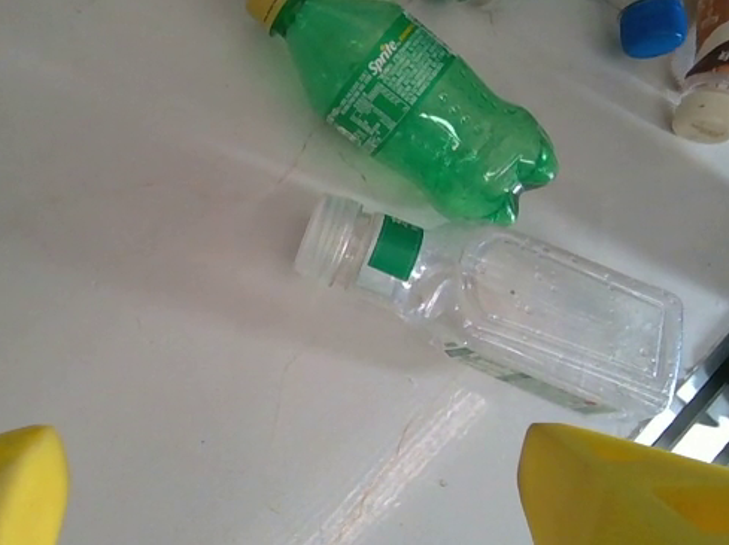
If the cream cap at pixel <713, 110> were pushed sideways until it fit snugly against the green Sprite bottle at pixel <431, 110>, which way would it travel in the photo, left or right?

left

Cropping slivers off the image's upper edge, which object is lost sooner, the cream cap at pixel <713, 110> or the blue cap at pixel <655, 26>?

the blue cap

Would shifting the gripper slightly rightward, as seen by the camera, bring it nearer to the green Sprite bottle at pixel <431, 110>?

yes

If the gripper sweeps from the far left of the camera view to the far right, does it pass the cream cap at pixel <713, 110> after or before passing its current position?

after

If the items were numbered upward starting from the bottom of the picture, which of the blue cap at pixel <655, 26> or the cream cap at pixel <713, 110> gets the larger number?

the blue cap

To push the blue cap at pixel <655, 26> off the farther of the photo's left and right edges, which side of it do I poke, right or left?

right

